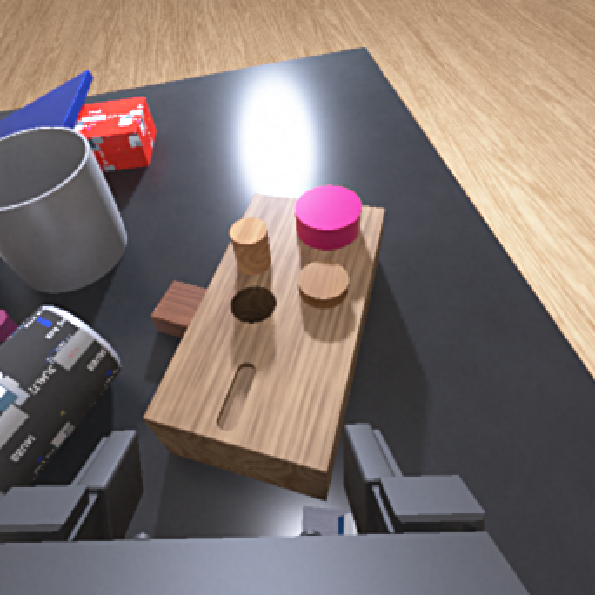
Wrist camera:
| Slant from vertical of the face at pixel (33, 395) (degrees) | 47 |
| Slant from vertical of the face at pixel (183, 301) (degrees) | 90 |
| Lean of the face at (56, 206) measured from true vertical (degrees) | 0 |
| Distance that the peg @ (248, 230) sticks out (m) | 0.03 |
